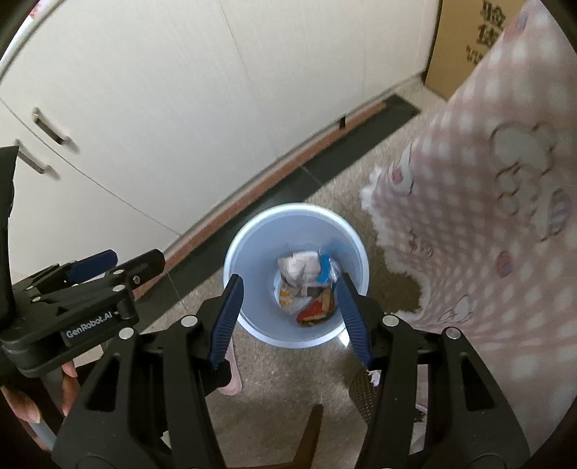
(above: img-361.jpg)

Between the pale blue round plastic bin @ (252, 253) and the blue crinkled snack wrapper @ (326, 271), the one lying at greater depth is the blue crinkled snack wrapper.
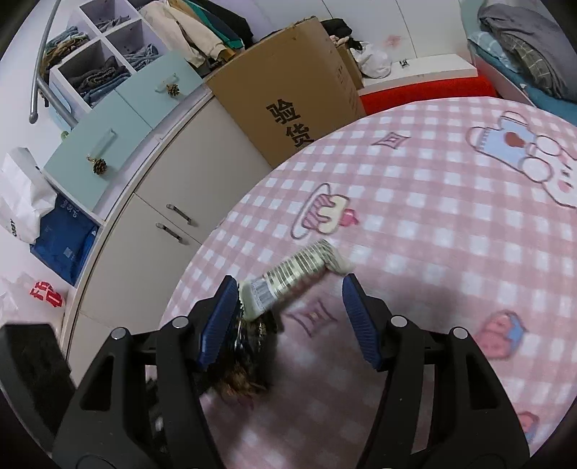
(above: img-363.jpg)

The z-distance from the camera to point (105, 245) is 44.1 cm.
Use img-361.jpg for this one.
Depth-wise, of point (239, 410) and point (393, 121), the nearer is point (239, 410).
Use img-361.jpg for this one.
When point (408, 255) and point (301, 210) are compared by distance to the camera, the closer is point (408, 255).
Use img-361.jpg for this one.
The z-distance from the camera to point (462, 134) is 10.8 cm.
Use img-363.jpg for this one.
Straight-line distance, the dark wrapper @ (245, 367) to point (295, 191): 15.1 cm.
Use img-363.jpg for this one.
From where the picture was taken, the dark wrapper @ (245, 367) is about 11.1 cm away.
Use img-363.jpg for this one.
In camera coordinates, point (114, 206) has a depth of 53.3 cm.
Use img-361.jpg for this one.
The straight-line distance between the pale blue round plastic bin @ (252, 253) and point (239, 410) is 50.8 cm.
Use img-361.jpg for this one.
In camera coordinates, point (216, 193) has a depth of 59.8 cm.
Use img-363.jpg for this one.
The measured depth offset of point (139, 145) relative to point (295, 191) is 40.6 cm.
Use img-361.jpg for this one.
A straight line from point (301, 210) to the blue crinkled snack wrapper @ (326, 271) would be 21.8 cm long.
